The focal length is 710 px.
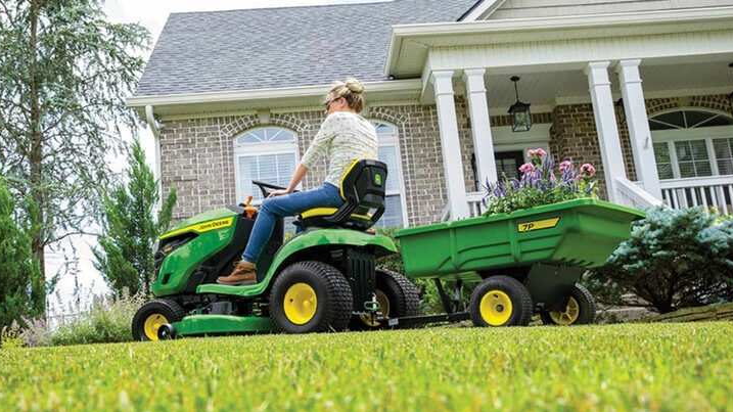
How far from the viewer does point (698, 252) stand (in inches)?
250

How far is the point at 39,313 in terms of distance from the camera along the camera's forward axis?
6837mm

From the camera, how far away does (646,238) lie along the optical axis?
20.9 feet

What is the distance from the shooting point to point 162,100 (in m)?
11.5

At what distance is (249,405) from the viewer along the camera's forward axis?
131cm

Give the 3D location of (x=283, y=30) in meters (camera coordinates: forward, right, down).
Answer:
(14.88, -1.73, -3.68)

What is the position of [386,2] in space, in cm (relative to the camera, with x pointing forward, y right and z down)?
(1613, 46, -462)

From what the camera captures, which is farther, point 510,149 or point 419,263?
point 510,149

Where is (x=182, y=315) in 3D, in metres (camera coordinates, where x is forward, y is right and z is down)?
(5.39, -1.39, 0.83)

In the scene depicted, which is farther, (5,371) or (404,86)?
(404,86)

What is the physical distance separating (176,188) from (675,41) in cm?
794

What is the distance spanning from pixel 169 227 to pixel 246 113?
7.94 feet

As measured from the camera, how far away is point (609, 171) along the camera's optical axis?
10.2m

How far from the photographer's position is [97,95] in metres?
16.0

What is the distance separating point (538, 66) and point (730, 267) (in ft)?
16.9

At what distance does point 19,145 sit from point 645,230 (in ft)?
43.5

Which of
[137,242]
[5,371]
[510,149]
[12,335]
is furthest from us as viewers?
[510,149]

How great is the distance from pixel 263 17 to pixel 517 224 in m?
12.0

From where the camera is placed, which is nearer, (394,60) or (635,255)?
(635,255)

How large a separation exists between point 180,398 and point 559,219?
3716 millimetres

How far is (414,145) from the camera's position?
39.7ft

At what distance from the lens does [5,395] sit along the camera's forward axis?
1.61 m

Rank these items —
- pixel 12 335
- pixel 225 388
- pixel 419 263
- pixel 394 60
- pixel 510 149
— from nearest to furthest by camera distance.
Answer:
pixel 225 388 < pixel 419 263 < pixel 12 335 < pixel 394 60 < pixel 510 149
